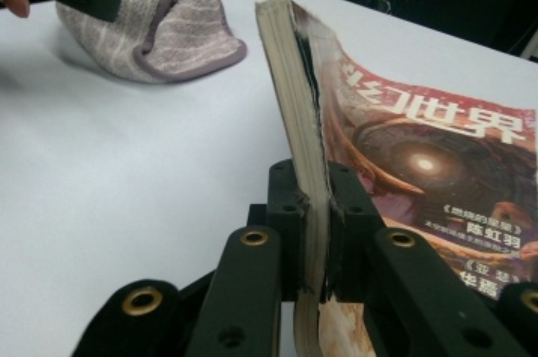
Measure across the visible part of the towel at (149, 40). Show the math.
Physical span ≈ 14.3 cm
Opposite edges: (77, 40), (238, 40)
Span in pixels = 238 − 77 = 161 px
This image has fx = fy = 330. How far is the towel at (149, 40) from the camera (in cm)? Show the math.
Depth = focal length × physical span ÷ span in pixels = 330 × 14.3 ÷ 161 = 29.3 cm
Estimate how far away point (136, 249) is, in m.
0.161
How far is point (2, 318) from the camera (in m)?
0.133
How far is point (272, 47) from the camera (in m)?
0.080
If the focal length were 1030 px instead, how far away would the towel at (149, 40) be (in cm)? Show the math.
Depth = focal length × physical span ÷ span in pixels = 1030 × 14.3 ÷ 161 = 91.5 cm
